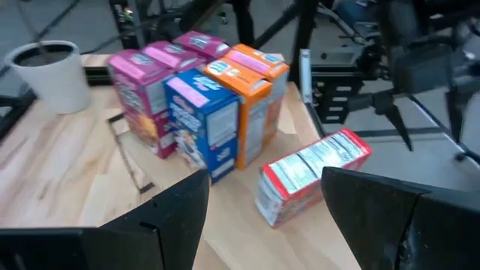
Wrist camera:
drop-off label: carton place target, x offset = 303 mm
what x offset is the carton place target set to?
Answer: The carton place target's x offset is 303 mm.
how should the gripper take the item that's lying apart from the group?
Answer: Close the jaws gently across its narrow sides so the carton doesn't get crushed.
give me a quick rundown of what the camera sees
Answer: Several small, colorful cartons are on a light wooden surface, most of them bunched together and one lying separately near the gripper. A white cup-like container is off to the left. Dark robot hardware and cables fill much of the background.
Checking: how far is the blue box at column 201, row 124 from my camera right now in centimeters? A rough figure will do. Format: JSON
Answer: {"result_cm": 24}
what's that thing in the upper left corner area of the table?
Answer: It's a white cup-like container with something thin sticking out of it.
